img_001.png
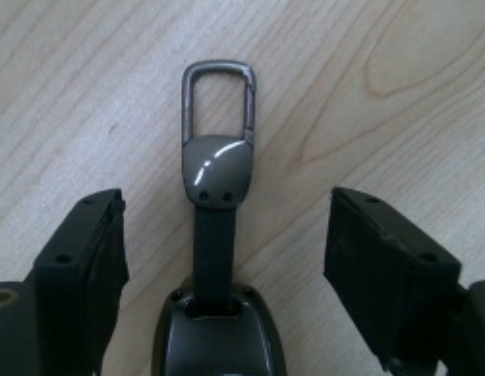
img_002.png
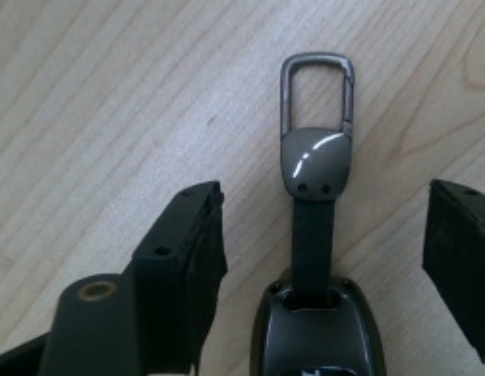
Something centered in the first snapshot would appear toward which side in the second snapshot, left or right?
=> right
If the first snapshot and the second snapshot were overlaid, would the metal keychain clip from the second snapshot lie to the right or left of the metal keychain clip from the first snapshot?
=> right
